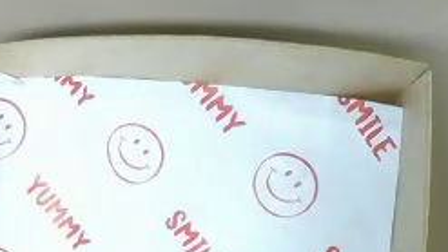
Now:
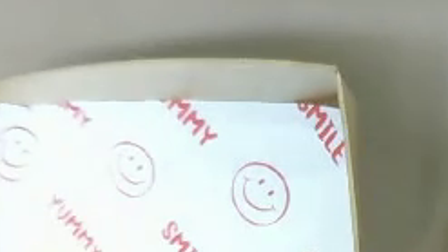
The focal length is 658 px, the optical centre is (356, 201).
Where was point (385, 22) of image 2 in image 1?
out of view
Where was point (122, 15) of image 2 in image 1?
out of view
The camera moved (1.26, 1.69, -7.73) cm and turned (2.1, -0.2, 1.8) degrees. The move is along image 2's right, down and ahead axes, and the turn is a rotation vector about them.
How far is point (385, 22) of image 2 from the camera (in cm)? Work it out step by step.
Same point in image 1: out of view, so can't triangulate
Depth by eye ~ 23.7 cm
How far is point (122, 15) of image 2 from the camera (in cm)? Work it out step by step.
Same point in image 1: out of view, so can't triangulate
Depth by eye ~ 24.7 cm
